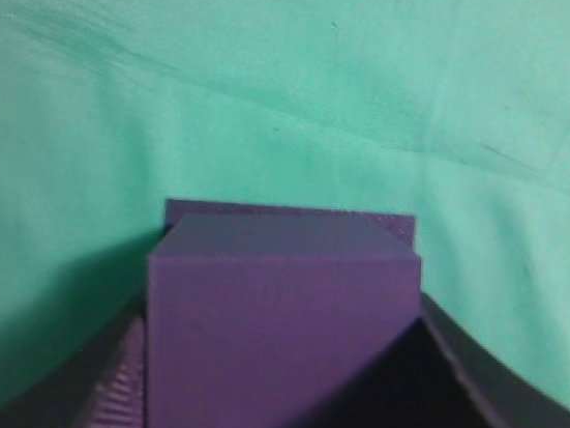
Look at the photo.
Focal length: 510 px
[request] Let me know the depth of point (x=523, y=22). Answer in a sentence.
[reply] I'd say 241 mm.
[request] point (x=307, y=189) vs point (x=343, y=319), which is further away
Tell me briefly.
[reply] point (x=307, y=189)
[request] At what distance from the camera does point (x=3, y=50) appear? Tell me briefly.
[reply] Looks like 261 mm.
[request] How far off is point (x=479, y=10) from point (x=187, y=0)? Answer in a sentence.
[reply] My estimate is 145 mm.
[request] From the camera, how far is point (x=479, y=10)? Tell me briefly.
[reply] Somewhere near 243 mm.
[request] What distance separates point (x=187, y=0) from the camera? Tell me briefly.
[reply] Maybe 254 mm.
